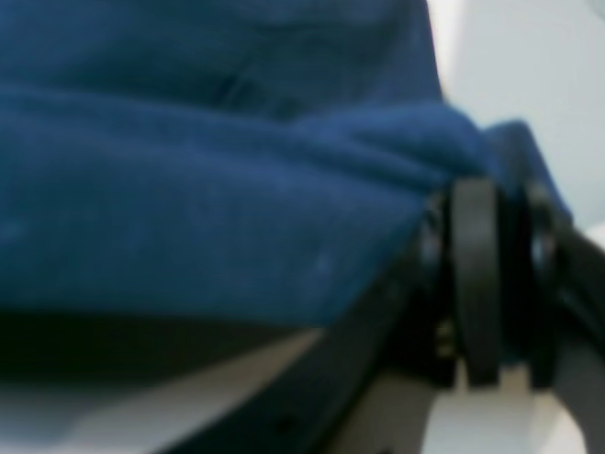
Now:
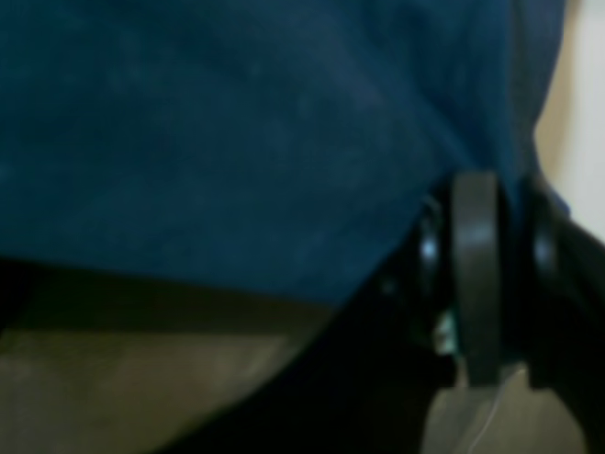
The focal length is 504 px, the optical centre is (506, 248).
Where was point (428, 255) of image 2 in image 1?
on the gripper
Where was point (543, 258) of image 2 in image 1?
on the gripper
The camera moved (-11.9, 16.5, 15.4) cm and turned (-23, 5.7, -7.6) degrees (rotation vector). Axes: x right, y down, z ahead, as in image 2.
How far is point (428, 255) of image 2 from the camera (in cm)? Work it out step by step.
In image 1: it moves with the camera, so can't triangulate
Depth by eye ~ 9.1 cm
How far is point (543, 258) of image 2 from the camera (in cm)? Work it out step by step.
In image 1: it moves with the camera, so can't triangulate
Depth by eye ~ 8.9 cm
